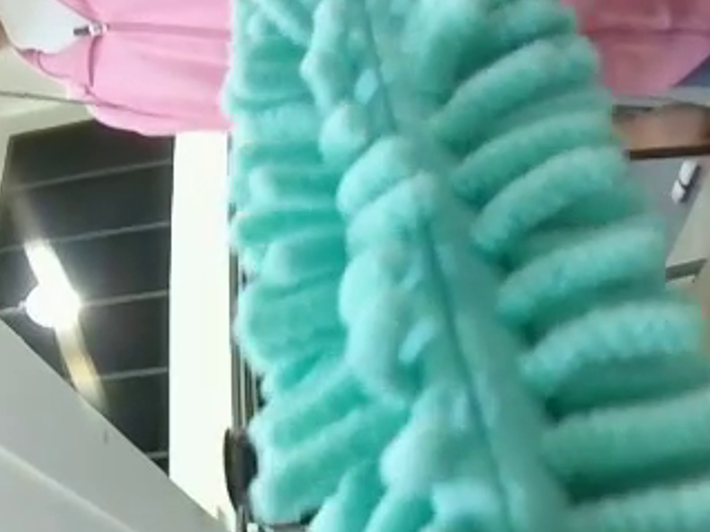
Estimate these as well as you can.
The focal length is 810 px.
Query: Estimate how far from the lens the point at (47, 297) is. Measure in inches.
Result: 208.3 in
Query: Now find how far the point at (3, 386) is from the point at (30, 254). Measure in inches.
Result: 98.2 in
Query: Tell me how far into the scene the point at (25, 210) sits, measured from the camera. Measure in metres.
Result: 5.495 m
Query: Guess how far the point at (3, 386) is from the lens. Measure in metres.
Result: 3.105 m
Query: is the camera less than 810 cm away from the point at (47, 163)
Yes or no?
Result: yes
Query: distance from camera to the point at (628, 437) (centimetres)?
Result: 9.3 cm
